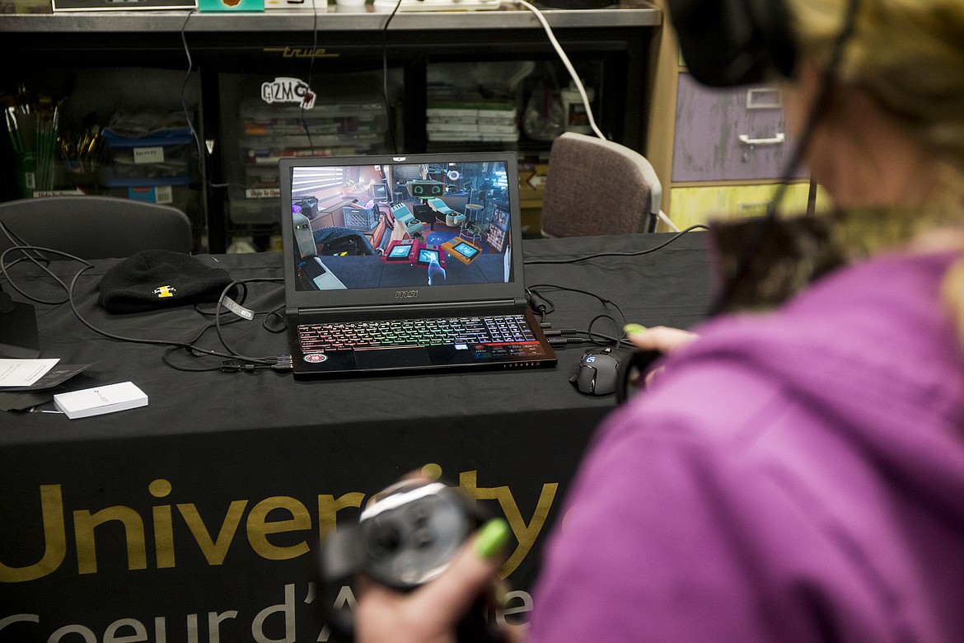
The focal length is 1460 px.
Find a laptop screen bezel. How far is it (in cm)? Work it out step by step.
Location: (393, 292)
Endpoints: (282, 244), (521, 237)
Span in pixels = sqrt((521 - 282)^2 + (244 - 237)^2) = 239 px
Real span ≈ 37.4 cm
Depth = focal length * real span / span in pixels = 1460 * 37.4 / 239 = 228.5 cm
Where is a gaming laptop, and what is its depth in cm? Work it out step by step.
Location: (406, 265)
Endpoints: (283, 234), (523, 294)
Span in pixels = sqrt((523 - 283)^2 + (294 - 234)^2) = 247 px
Real span ≈ 38.8 cm
Depth = focal length * real span / span in pixels = 1460 * 38.8 / 247 = 229.3 cm
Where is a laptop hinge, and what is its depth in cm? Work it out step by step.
Location: (414, 307)
Endpoints: (298, 312), (523, 302)
Span in pixels = sqrt((523 - 298)^2 + (312 - 302)^2) = 225 px
Real span ≈ 35.3 cm
Depth = focal length * real span / span in pixels = 1460 * 35.3 / 225 = 229.1 cm
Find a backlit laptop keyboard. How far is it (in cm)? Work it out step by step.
Location: (415, 333)
Endpoints: (300, 336), (529, 329)
Span in pixels = sqrt((529 - 300)^2 + (336 - 329)^2) = 229 px
Real span ≈ 34.8 cm
Depth = focal length * real span / span in pixels = 1460 * 34.8 / 229 = 221.9 cm
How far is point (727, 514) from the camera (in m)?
1.144
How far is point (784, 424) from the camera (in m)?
1.148
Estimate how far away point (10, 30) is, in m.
3.369
